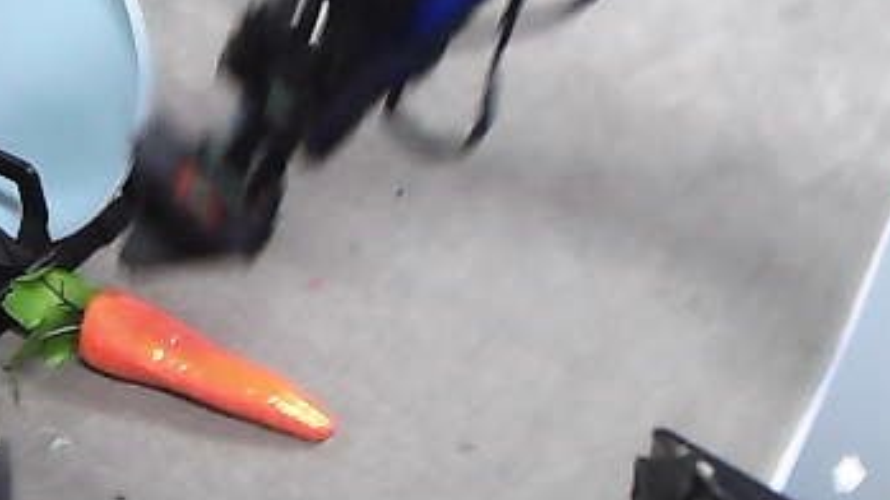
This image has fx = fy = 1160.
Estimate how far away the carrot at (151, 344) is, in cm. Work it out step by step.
True span ≈ 16.5 cm
Edge pixels: (5, 300), (302, 391)
Span in the image = √((302 - 5)² + (391 - 300)²) = 311 px
Distance = focal length × true span / span in the image = 1160 × 16.5 / 311 = 61.5 cm
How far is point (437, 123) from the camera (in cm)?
73.2
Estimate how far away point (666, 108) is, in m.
0.730
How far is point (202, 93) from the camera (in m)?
0.768
